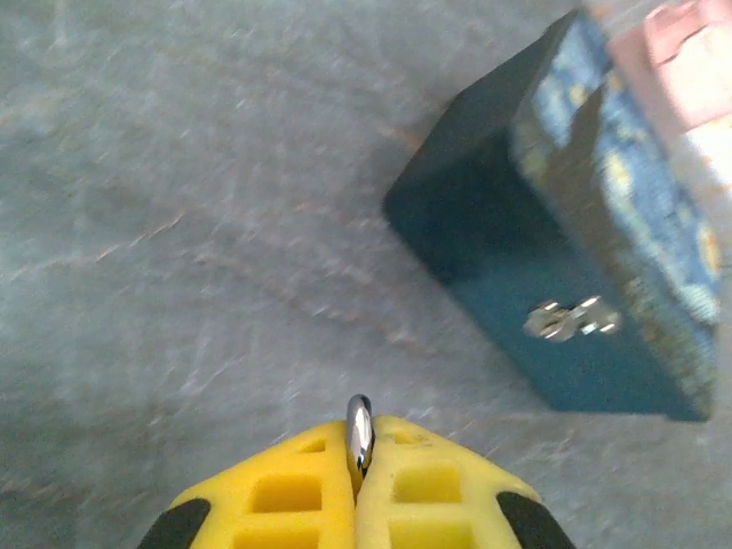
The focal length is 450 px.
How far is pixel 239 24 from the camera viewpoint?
0.185m

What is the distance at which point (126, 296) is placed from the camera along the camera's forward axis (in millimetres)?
139

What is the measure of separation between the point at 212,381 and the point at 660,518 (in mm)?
334

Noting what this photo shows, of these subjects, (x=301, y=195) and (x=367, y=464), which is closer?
(x=367, y=464)

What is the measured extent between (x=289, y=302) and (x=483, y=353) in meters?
0.114

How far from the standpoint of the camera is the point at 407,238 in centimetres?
21.1

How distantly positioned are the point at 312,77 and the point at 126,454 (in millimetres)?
167

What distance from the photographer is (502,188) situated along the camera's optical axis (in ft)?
0.530

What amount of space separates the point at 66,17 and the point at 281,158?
83 millimetres

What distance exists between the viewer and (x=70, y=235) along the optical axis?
5.23 inches

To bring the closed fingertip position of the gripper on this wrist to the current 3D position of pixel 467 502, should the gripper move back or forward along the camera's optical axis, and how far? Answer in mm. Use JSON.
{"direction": "back", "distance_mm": 32}

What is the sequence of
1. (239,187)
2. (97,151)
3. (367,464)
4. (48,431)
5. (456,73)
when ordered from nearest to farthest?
1. (367,464)
2. (48,431)
3. (97,151)
4. (239,187)
5. (456,73)

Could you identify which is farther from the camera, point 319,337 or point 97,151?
point 319,337

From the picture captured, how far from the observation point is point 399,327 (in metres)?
0.203

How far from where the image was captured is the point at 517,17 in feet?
1.121

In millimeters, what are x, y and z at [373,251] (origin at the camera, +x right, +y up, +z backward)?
(6, 11, -203)

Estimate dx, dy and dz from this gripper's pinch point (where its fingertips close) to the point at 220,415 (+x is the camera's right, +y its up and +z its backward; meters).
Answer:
(-0.047, -0.012, -0.054)

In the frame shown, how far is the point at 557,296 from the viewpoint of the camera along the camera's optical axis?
191 mm

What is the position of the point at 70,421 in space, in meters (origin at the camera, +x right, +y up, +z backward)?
(-0.080, -0.040, -0.124)

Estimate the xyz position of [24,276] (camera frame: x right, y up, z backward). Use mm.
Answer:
(-94, 0, -124)

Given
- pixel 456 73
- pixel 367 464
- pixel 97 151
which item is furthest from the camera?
pixel 456 73

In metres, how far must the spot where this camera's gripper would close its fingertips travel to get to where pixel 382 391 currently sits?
0.098

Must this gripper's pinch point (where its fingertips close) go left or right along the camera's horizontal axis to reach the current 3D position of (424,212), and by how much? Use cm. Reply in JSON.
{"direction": "right", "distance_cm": 2.6}

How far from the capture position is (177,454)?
138mm

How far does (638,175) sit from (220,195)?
7.57 inches

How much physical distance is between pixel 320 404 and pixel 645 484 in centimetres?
27.1

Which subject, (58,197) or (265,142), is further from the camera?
(265,142)
